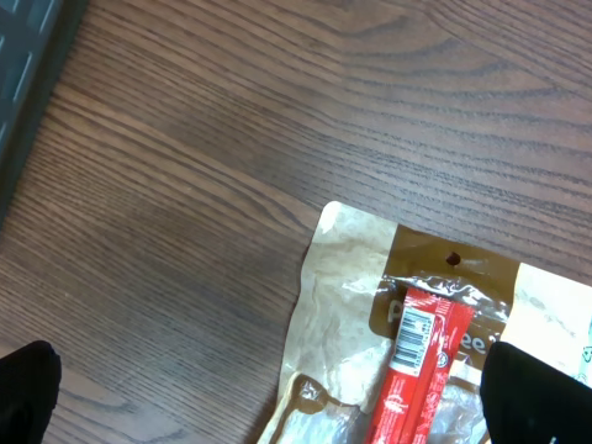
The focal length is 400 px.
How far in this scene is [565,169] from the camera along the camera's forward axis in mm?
241

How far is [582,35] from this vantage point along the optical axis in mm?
237

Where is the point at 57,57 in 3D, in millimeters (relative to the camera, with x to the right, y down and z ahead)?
(-138, -95, 219)

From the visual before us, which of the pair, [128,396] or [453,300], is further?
[128,396]

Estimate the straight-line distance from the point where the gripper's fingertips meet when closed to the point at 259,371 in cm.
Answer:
16.2

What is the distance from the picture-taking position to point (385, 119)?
9.35 inches

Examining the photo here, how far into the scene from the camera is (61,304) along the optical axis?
241mm

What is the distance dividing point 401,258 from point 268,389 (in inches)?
4.46

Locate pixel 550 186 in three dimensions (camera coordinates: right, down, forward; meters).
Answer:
(0.146, -0.020, 0.242)

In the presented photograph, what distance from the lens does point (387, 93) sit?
237mm

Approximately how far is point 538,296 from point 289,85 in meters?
0.183

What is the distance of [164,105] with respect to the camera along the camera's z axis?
234mm

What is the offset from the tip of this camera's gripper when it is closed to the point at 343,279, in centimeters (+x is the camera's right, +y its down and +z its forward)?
(3.6, 0.0, 14.4)

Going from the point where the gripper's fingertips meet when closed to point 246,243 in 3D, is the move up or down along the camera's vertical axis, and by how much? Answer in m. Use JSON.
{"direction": "up", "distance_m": 0.021}

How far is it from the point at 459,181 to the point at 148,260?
191mm

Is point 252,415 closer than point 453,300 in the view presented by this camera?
No

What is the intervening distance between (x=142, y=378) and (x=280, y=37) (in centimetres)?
22.4

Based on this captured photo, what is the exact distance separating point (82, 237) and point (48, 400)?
0.179 metres

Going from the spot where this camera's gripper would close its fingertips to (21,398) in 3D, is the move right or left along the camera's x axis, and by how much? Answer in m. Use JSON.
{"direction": "left", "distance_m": 0.043}

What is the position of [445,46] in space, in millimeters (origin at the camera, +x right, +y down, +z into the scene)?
(85, -101, 236)

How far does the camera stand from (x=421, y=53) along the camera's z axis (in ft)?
0.774

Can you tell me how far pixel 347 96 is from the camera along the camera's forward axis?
0.236 meters

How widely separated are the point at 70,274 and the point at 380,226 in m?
0.193

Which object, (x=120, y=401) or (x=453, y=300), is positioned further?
(x=120, y=401)

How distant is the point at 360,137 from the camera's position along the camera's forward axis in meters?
0.238
